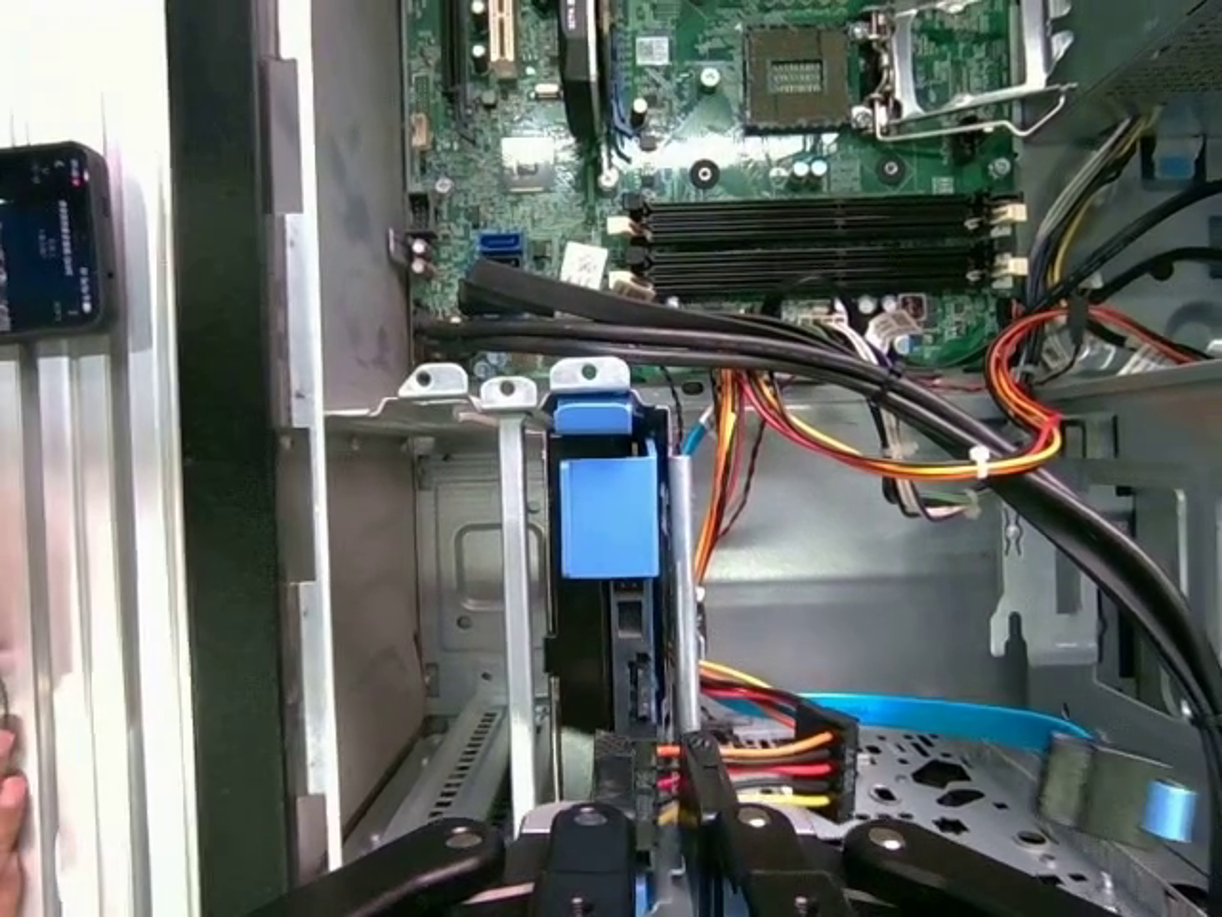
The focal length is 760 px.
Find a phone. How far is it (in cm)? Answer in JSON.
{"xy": [58, 239], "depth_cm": 31.1}
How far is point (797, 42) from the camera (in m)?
0.301
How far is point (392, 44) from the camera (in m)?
0.298
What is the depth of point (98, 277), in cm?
31.1
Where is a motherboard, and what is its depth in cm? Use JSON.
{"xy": [680, 153], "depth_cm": 30.4}
